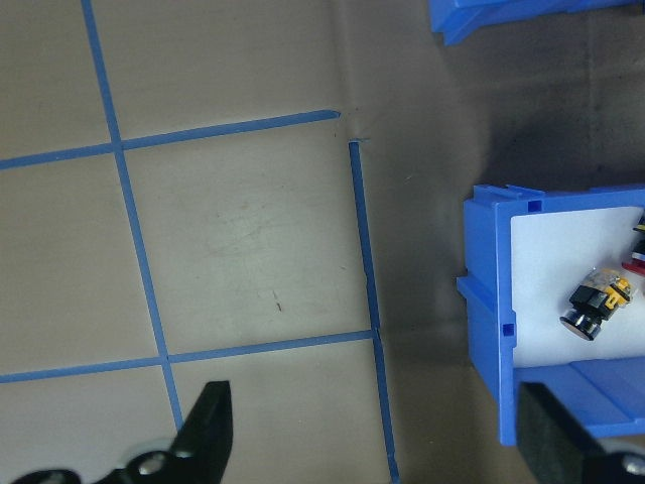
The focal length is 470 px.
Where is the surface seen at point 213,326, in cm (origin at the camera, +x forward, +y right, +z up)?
(51.7, -12.6, -9.3)

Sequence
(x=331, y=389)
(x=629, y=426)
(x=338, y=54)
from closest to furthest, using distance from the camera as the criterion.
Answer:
(x=629, y=426)
(x=338, y=54)
(x=331, y=389)

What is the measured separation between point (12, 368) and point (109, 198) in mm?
238

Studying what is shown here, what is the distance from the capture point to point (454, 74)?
456 millimetres

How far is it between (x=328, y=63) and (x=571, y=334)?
37.5 centimetres

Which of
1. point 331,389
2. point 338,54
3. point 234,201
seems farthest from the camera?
point 331,389

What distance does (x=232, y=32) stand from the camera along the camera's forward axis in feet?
1.487

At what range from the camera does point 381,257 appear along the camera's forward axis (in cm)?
49.6

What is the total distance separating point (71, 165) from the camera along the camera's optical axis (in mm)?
484

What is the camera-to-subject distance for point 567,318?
0.449 meters

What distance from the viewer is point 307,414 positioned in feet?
1.760

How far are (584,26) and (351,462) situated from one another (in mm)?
523

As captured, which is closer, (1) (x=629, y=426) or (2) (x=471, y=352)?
(1) (x=629, y=426)

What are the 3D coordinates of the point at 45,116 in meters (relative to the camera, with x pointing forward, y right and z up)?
(0.474, -0.286, 0.128)

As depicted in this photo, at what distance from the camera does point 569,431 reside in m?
0.112

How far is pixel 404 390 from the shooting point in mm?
527

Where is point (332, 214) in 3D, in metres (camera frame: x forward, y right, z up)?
(0.487, 0.006, 0.029)

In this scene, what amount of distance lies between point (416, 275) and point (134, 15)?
0.385 metres

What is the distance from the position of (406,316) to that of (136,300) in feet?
0.975

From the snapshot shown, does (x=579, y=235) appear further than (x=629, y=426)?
Yes

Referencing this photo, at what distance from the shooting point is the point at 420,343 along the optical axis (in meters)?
0.515

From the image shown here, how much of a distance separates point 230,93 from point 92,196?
182mm
